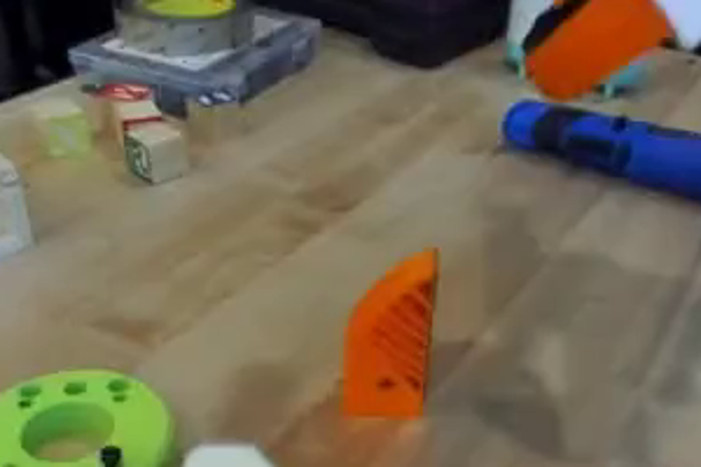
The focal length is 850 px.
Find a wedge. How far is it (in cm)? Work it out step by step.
Pixel: (393, 337)
Endpoints: (343, 328), (432, 336)
Size in pixels = √((432 - 343)² + (336 - 328)²) = 89 px
Real size ≈ 4.2 cm
Distance from the camera = focal length × real size / size in pixels = 850 × 4.2 / 89 = 40.1 cm
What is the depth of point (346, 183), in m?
0.616
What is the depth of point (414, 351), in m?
0.406
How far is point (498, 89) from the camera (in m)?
0.783
